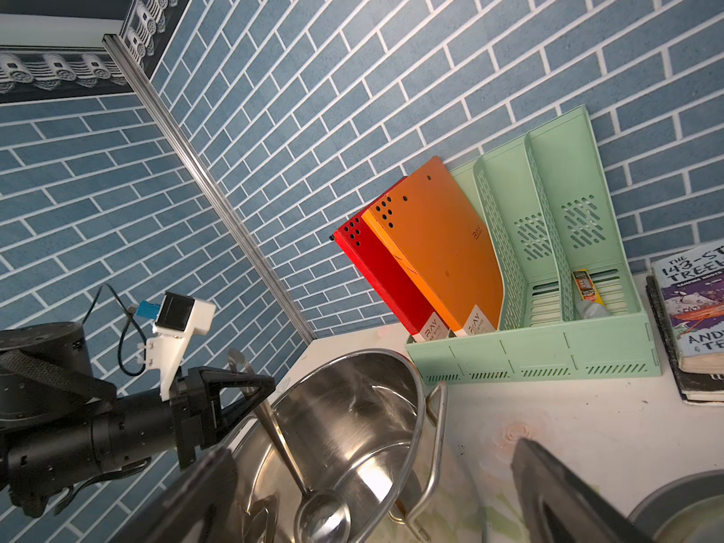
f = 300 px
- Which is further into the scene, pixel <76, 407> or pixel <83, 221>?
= pixel <83, 221>
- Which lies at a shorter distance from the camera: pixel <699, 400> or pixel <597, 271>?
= pixel <699, 400>
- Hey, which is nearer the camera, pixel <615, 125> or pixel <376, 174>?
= pixel <615, 125>
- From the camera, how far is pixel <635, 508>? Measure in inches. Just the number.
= 10.5
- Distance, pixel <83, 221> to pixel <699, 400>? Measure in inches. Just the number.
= 43.0
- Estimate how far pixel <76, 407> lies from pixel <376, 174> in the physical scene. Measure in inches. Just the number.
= 23.8
